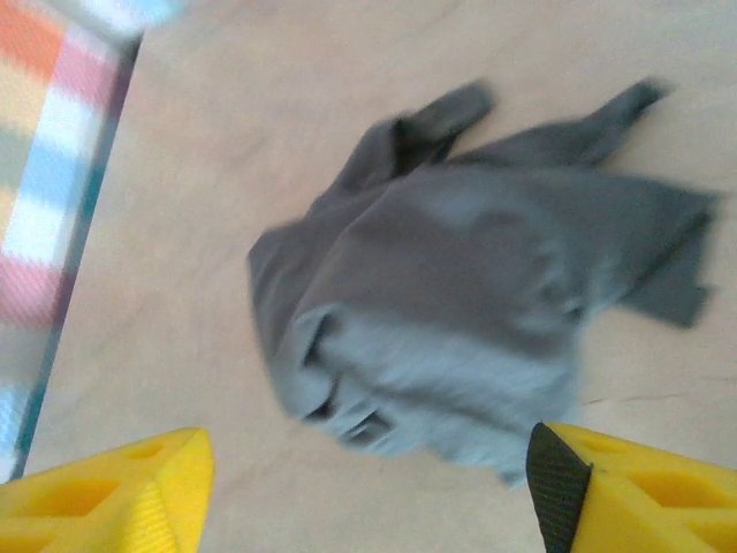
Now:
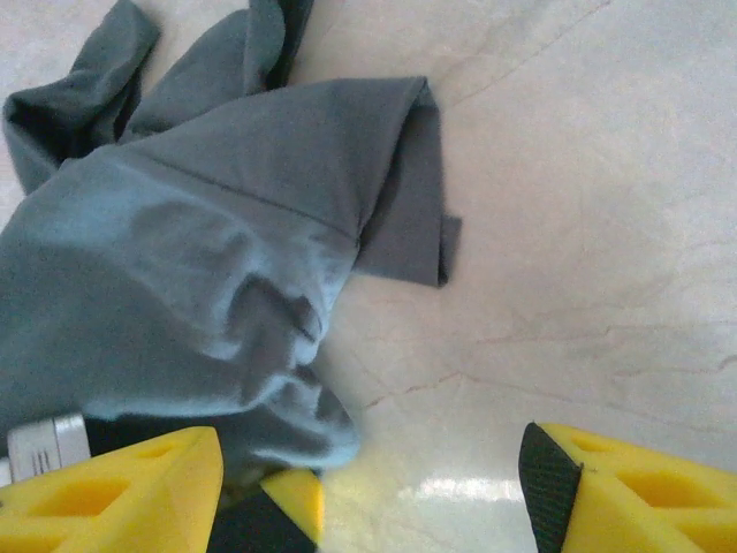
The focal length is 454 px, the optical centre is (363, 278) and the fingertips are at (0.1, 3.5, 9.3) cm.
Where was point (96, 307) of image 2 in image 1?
[443, 262]
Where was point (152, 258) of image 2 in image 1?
[489, 245]
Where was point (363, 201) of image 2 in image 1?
[650, 257]
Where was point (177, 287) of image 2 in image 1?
[502, 270]
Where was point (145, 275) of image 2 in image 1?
[482, 255]
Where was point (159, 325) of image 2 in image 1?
[487, 292]
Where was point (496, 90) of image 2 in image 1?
out of view
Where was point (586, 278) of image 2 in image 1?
out of view
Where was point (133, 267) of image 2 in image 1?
[472, 246]
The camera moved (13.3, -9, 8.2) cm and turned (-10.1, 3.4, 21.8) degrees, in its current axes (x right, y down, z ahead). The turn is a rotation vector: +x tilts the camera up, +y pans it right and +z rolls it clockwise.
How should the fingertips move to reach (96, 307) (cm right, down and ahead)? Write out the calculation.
In image 1: (443, 262)
Lens distortion: small
Corrected for the turn = (443, 262) rotated by (10.1, -3.4, -21.8) degrees = (391, 159)
Shift in x = 391 − 96 = 295 px
Pixels from centre = 391 − 363 = 28 px
Depth = (focal length × move right − pixels from centre × move ahead) / shift = (454 × 13.3 − 28 × 8.2) / 295 = (6038.2 − 229.6) / 295 = 5808.6 / 295 = 19.7 cm
Right of the camera = (x − centre x) × depth / focal length = (96 − 363) × 19.7 / 454 = -11.6 cm
Down from the camera = (y − centre y) × depth / focal length = (307 − 278) × 19.7 / 454 = 1.3 cm
Offset = (right, down, depth) − fingertips = (-11.6, 1.3, 19.7) − (0.1, 3.5, 9.3) = (-11.7, -2.2, 10.4) cm
Would closing now pinch that exact spot? no
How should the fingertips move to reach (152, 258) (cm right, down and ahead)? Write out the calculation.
In image 1: (489, 245)
Lens distortion: small
Corrected for the turn = (489, 245) rotated by (10.1, -3.4, -21.8) degrees = (428, 124)
Shift in x = 428 − 152 = 276 px
Pixels from centre = 428 − 363 = 65 px
Depth = (focal length × move right − pixels from centre × move ahead) / shift = (454 × 13.3 − 65 × 8.2) / 276 = (6038.2 − 533) / 276 = 5505.2 / 276 = 19.9 cm
Right of the camera = (x − centre x) × depth / focal length = (152 − 363) × 19.9 / 454 = -9.2 cm
Down from the camera = (y − centre y) × depth / focal length = (258 − 278) × 19.9 / 454 = -0.9 cm
Offset = (right, down, depth) − fingertips = (-9.2, -0.9, 19.9) − (0.1, 3.5, 9.3) = (-9.3, -4.4, 10.6) cm
Would closing now pinch that exact spot? no
